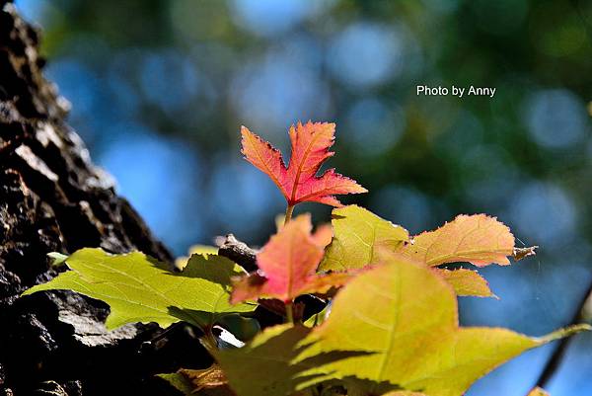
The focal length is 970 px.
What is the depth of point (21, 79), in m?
0.584
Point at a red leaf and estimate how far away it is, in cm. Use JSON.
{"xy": [301, 164], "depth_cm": 36.6}
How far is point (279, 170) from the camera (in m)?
0.370
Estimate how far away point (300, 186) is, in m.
0.372
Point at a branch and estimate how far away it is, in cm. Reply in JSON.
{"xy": [239, 253], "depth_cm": 40.8}
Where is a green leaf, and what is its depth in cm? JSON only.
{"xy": [151, 286], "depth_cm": 35.1}
